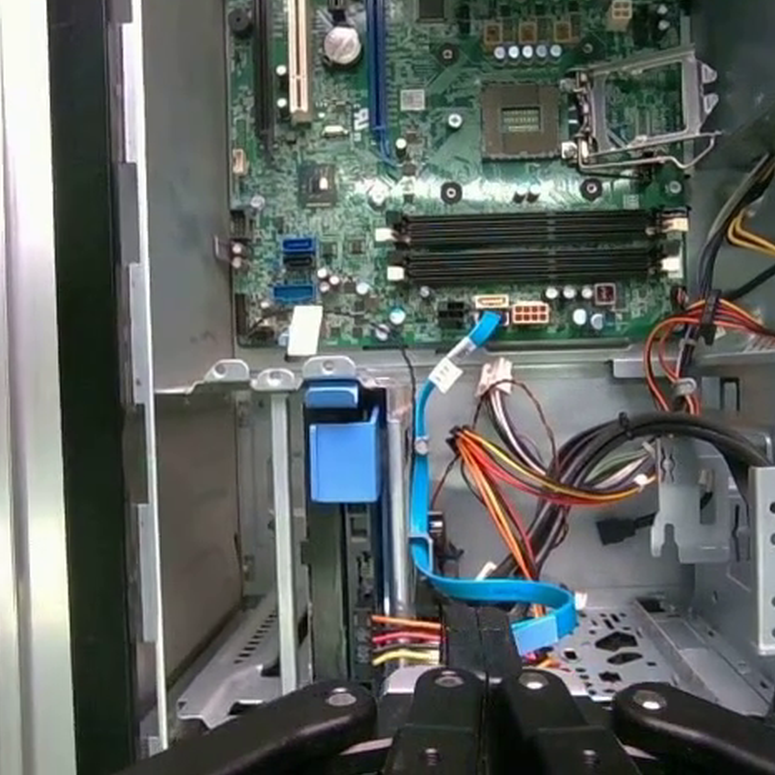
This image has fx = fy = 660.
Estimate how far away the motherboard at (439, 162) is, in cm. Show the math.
True span ≈ 24.1 cm
Opposite edges: (232, 162), (679, 162)
Span in the image = 679 - 232 = 447 px
Distance from the camera = focal length · true span / span in the image = 660 · 24.1 / 447 = 35.6 cm
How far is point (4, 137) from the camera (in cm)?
38.2
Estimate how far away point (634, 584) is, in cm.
37.4
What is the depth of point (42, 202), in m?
0.383
